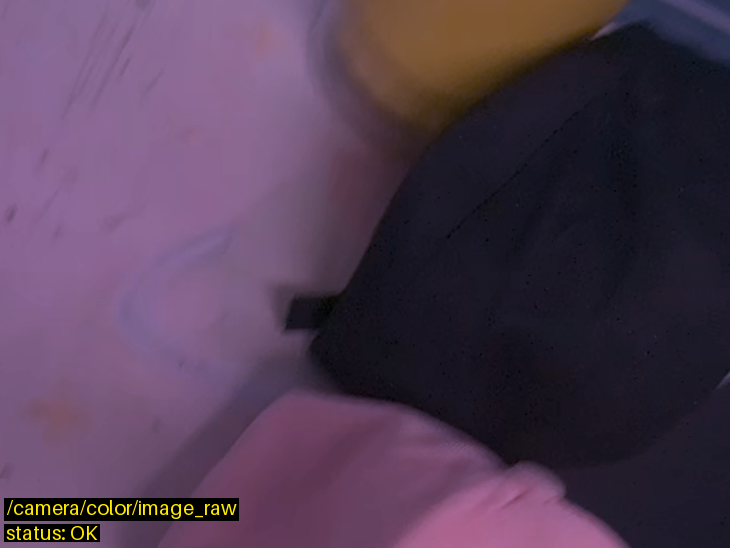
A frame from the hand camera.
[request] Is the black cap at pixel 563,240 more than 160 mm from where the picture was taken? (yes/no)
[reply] yes
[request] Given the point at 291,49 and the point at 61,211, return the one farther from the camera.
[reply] Farther: the point at 291,49
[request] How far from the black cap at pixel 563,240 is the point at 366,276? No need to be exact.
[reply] Looks like 70 mm.
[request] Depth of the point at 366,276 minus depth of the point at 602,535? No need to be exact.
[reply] I'd say 50 mm.
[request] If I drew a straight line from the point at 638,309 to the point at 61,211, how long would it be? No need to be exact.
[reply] The distance is about 222 mm.
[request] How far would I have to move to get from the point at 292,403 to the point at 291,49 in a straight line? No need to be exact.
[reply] Estimated: 204 mm.
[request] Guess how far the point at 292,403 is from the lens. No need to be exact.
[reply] 270 mm.
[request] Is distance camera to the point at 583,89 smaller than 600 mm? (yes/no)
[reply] yes
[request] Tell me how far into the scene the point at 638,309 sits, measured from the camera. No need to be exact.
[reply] Depth: 282 mm.
